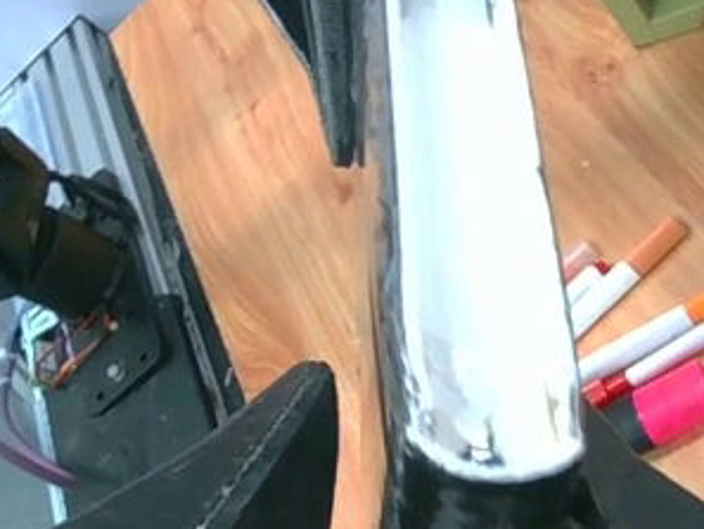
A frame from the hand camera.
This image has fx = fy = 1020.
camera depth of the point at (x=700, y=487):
41 cm
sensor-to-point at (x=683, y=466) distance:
42 cm
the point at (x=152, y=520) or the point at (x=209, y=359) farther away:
The point at (x=209, y=359)
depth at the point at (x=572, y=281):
49 cm
